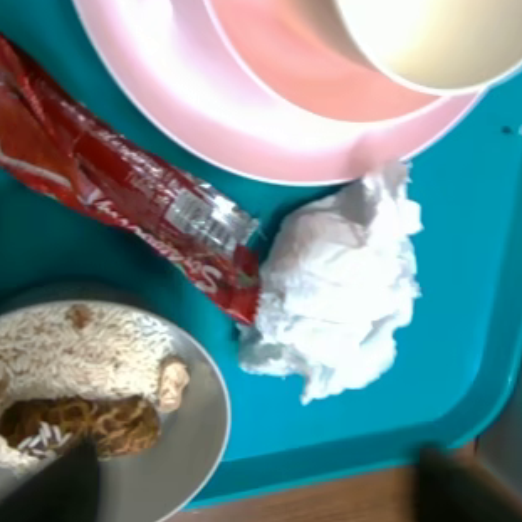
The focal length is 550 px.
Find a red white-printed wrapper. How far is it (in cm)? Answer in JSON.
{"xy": [7, 108], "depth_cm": 18.8}
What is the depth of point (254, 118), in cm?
21.3
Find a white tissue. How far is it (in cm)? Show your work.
Pixel: (338, 267)
Edge pixels: (301, 375), (391, 163)
Apparent span = sqrt((391 - 301)**2 + (375 - 163)**2) = 230 px
Real span ~ 9.1 cm
Depth = focal length * real span / apparent span = 550 * 9.1 / 230 = 21.8 cm
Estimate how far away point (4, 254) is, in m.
0.22
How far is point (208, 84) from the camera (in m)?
0.20
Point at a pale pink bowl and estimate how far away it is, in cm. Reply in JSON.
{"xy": [331, 84], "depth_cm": 18.5}
